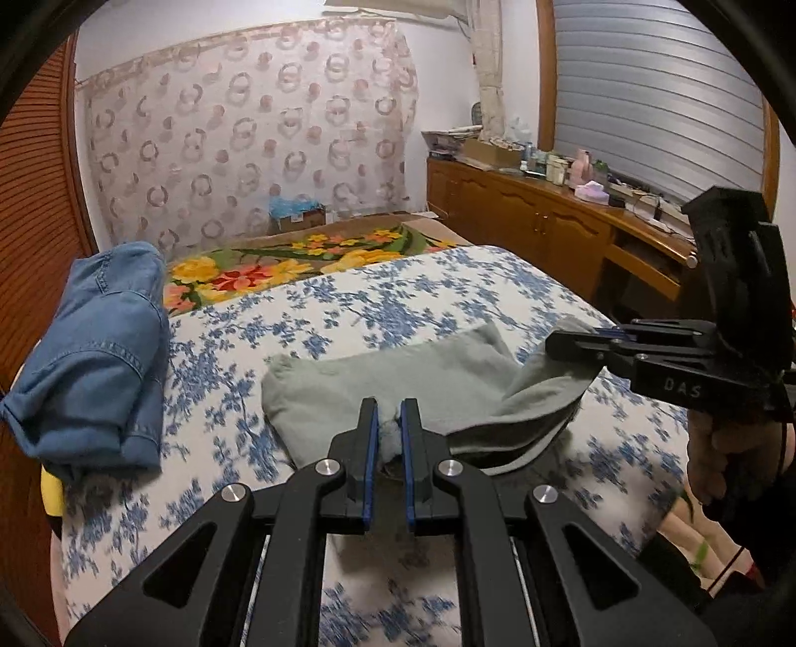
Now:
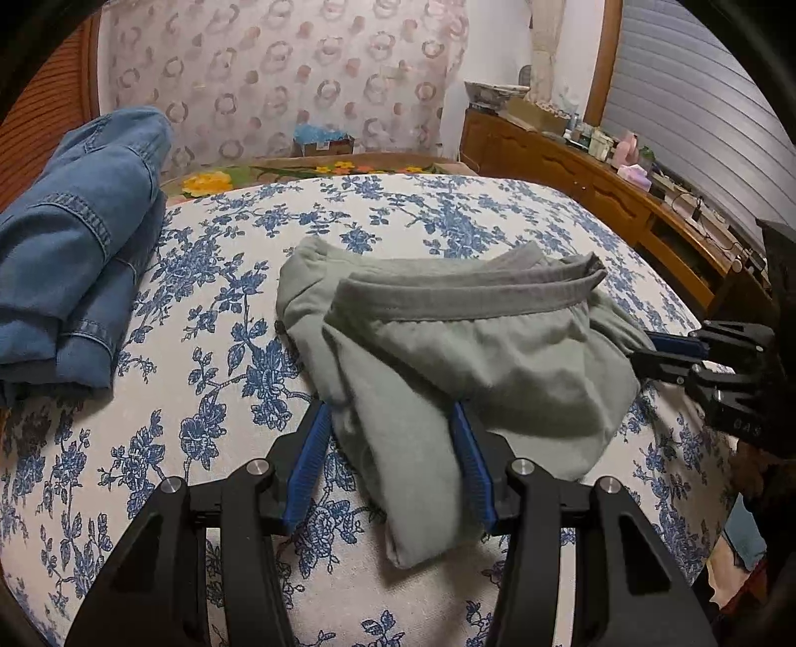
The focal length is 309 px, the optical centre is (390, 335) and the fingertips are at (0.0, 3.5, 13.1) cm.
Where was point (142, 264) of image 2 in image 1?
[163, 375]
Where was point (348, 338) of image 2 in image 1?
[308, 426]
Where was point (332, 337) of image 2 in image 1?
[298, 425]
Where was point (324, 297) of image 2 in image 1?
[290, 399]
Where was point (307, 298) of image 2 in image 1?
[280, 401]
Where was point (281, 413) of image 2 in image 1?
[273, 473]
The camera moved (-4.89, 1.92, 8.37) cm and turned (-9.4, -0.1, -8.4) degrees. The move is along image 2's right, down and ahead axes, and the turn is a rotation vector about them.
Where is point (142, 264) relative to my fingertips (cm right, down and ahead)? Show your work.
Same point in image 1: (163, 375)
Lens distortion: too large to triangulate
Depth by eye: about 17.3 cm
Right of the camera: about -18.8 cm
Down from the camera: about -5.3 cm
From the fingertips = (right, down, depth) - fingertips = (-18.8, -5.3, 17.3) - (0.0, 3.5, 13.1) = (-18.8, -8.8, 4.2) cm
Would the fingertips close on that exact spot? no
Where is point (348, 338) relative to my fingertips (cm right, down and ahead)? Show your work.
Same point in image 1: (308, 426)
Lens distortion: too large to triangulate
Depth by eye: about 12.6 cm
Right of the camera = (x - centre x) * depth / focal length = (348 - 390) * 12.6 / 309 = -1.7 cm
Down from the camera = (y - centre y) * depth / focal length = (338 - 335) * 12.6 / 309 = 0.1 cm
From the fingertips = (right, down, depth) - fingertips = (-1.7, 0.1, 12.6) - (0.0, 3.5, 13.1) = (-1.7, -3.4, -0.5) cm
Would the fingertips close on that exact spot? no
